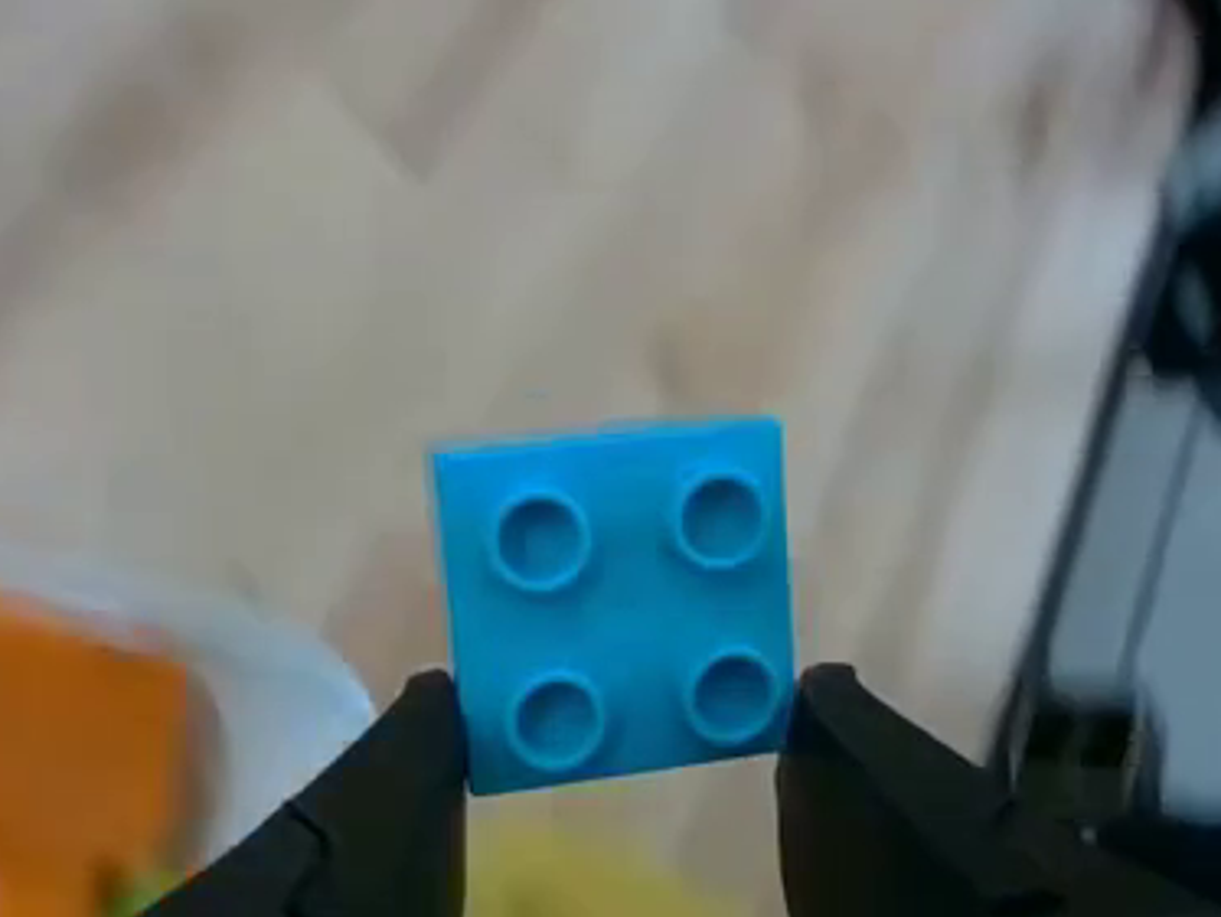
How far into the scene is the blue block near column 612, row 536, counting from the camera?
roughly 9.4 centimetres
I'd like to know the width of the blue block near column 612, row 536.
roughly 3.1 centimetres
